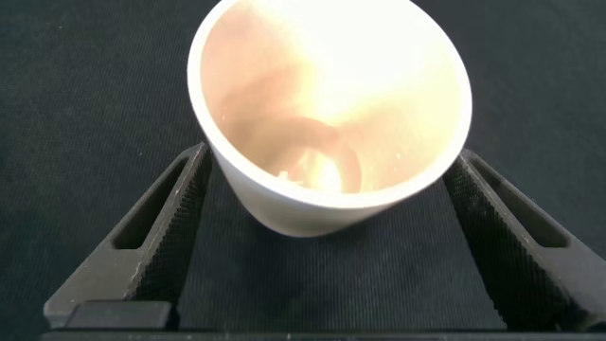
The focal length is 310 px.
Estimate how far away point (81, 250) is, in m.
0.144
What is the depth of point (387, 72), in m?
0.107
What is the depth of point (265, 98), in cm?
11.7
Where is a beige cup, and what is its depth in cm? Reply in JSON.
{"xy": [329, 81], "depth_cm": 12.0}
